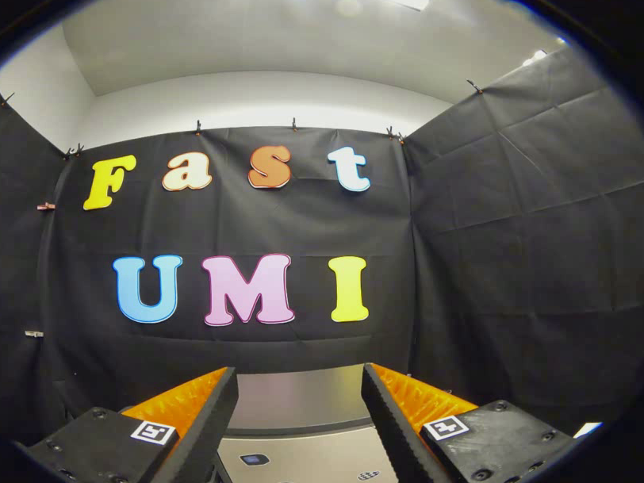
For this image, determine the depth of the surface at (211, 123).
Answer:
Roughly 119.3 cm
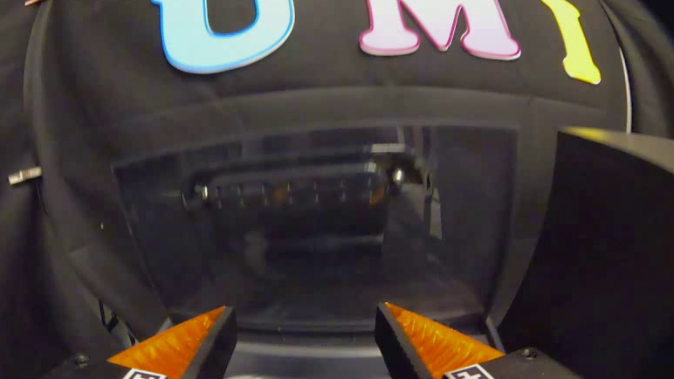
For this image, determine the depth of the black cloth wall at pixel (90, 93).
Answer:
Roughly 47.3 cm
